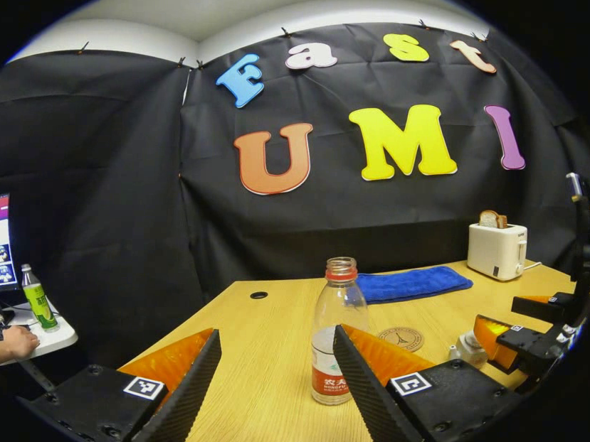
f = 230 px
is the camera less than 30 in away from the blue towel Yes
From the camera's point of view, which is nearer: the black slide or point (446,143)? Not in the image
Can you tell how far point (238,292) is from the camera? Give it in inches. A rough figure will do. 25
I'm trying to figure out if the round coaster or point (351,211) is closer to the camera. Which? round coaster
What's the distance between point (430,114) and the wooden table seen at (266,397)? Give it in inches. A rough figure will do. 38
